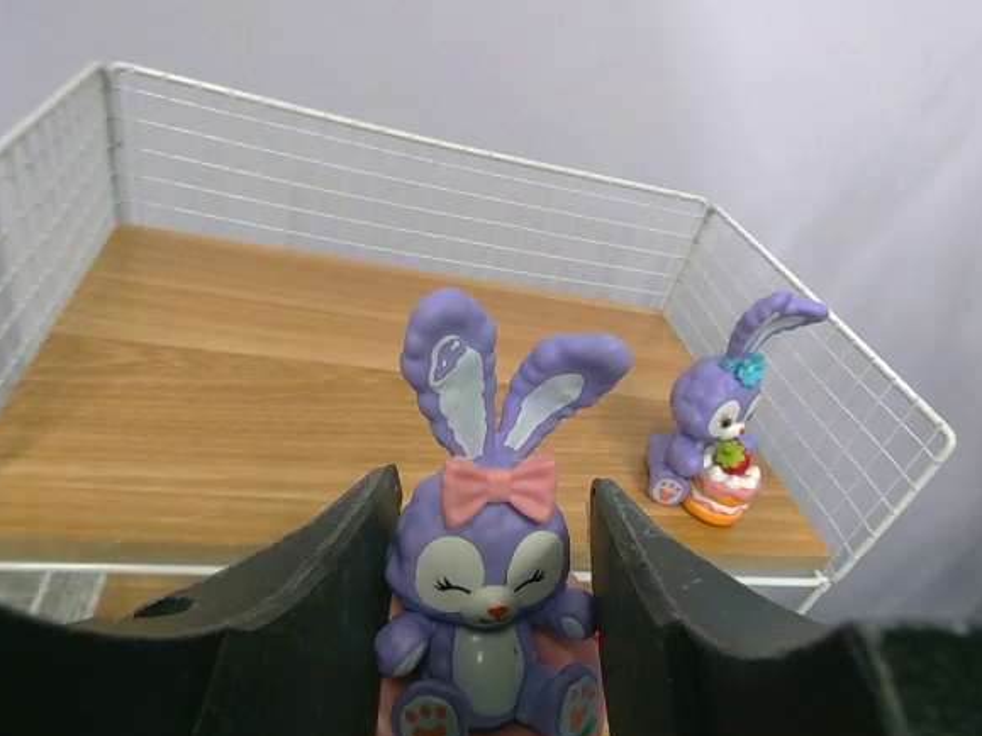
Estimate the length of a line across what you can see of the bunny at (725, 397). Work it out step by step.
Physical span ≈ 8.6 cm
Edge pixels: (670, 504), (781, 292)
Span in pixels = sqrt((781 - 670)^2 + (504 - 292)^2) = 239 px
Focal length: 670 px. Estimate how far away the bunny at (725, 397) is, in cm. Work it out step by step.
Distance = focal length * physical span / span in pixels = 670 * 8.6 / 239 = 24.1 cm
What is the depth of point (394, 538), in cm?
12.6
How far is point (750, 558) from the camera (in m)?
0.249
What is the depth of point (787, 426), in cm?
29.8
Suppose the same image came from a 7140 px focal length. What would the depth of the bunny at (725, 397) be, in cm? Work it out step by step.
Distance = focal length * physical span / span in pixels = 7140 * 8.6 / 239 = 256.9 cm
